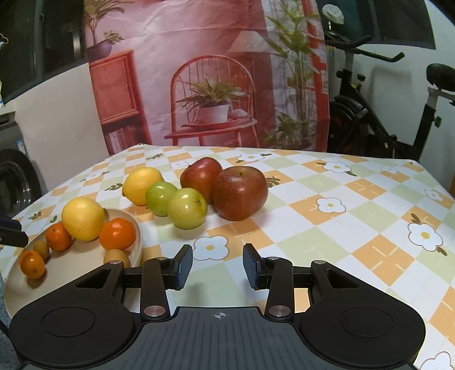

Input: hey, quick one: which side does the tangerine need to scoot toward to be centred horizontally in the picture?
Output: Right.
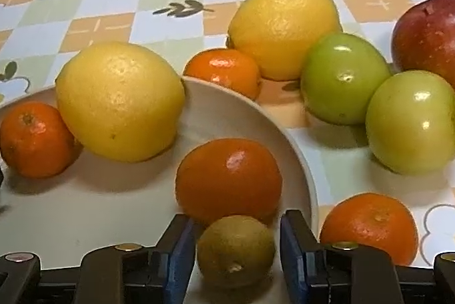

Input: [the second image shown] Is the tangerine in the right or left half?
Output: Right.
